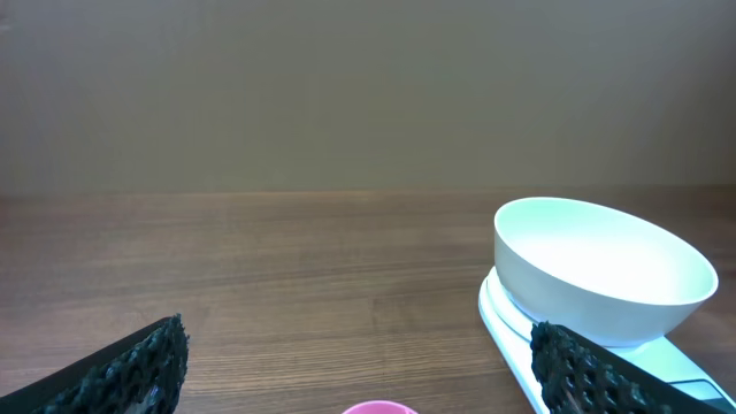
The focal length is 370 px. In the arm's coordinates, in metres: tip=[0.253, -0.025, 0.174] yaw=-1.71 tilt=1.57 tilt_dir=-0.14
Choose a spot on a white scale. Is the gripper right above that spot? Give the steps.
White scale: at (658, 357)
Going straight down, the gripper lands: below the image
Error right in the image ~ 0.247 m
Error up in the image ~ 0.152 m
Image right, in the arm's axes = (cos(yaw), sin(yaw)) = (cos(-1.71), sin(-1.71)) = (-0.139, -0.990)
Image up, in the arm's axes = (-sin(yaw), cos(yaw)) = (0.990, -0.139)
Move = error right * image right + error up * image up = 0.247 * (-0.139, -0.990) + 0.152 * (0.990, -0.139) = (0.116, -0.266) m
Goal = tip + move = (0.253, -0.025) + (0.116, -0.266) = (0.369, -0.291) m
Distance to move = sqrt(0.116**2 + (-0.266)**2) = 0.290 m
Lined up (within 0.02 m)? 0.290 >= 0.02, so no
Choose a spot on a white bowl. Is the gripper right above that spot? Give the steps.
White bowl: at (602, 275)
Going straight down, the gripper lands: below the image
Error right in the image ~ 0.236 m
Error up in the image ~ 0.230 m
Image right, in the arm's axes = (cos(yaw), sin(yaw)) = (cos(-1.71), sin(-1.71)) = (-0.139, -0.990)
Image up, in the arm's axes = (-sin(yaw), cos(yaw)) = (0.990, -0.139)
Move = error right * image right + error up * image up = 0.236 * (-0.139, -0.990) + 0.230 * (0.990, -0.139) = (0.195, -0.266) m
Goal = tip + move = (0.253, -0.025) + (0.195, -0.266) = (0.448, -0.291) m
Distance to move = sqrt(0.195**2 + (-0.266)**2) = 0.330 m
Lined up (within 0.02 m)? 0.330 >= 0.02, so no
